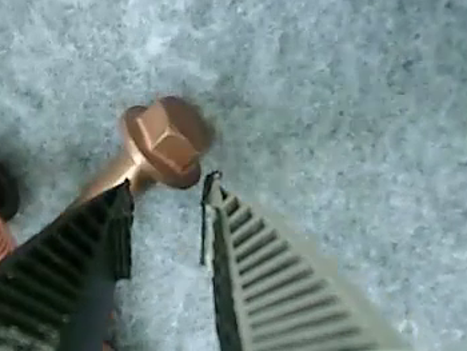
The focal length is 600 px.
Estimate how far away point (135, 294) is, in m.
0.152
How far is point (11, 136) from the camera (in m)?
0.136
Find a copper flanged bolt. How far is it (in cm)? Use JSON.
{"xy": [164, 135], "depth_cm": 11.7}
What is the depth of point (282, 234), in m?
0.107
